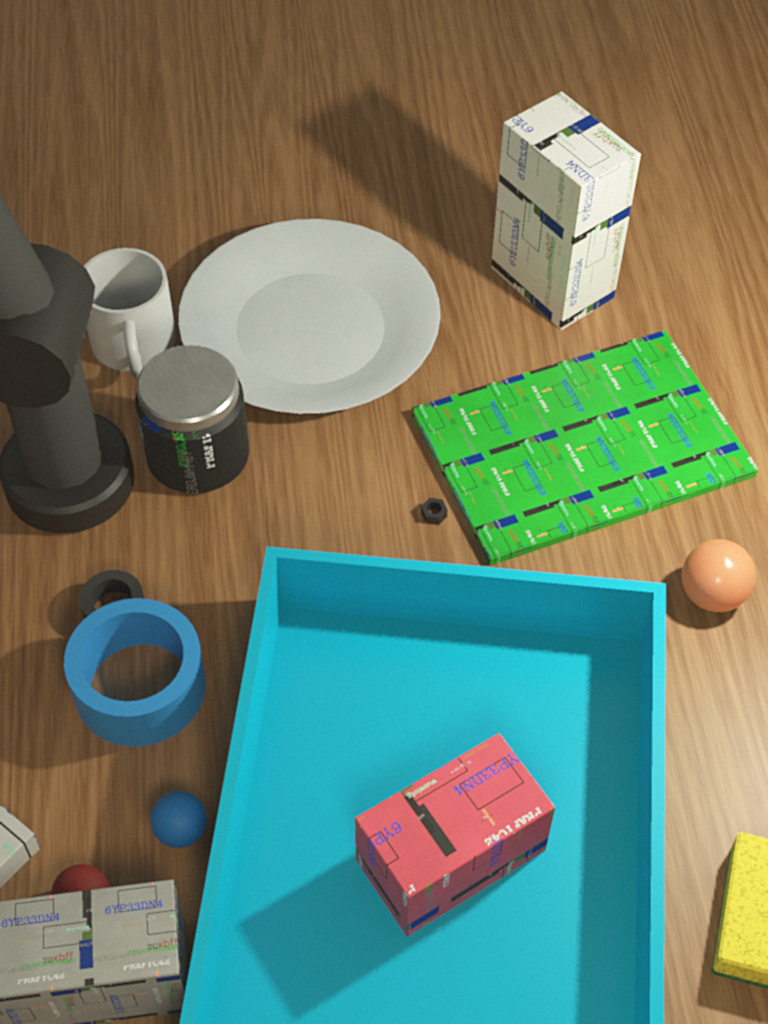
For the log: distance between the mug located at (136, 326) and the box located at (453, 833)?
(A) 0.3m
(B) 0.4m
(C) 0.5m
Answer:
(C) 0.5m
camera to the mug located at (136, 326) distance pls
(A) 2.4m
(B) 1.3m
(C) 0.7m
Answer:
(B) 1.3m
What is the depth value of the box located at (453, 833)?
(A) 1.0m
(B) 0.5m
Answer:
(A) 1.0m
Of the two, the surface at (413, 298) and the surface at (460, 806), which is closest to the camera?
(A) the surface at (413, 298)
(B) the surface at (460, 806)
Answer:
(B) the surface at (460, 806)
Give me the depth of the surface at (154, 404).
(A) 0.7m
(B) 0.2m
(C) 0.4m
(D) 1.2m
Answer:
(D) 1.2m
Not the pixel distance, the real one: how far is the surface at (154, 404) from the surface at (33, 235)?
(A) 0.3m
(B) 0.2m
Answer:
(A) 0.3m
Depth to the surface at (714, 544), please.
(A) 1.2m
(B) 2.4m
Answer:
(A) 1.2m
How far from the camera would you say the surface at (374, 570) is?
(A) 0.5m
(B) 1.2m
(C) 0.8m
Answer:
(B) 1.2m
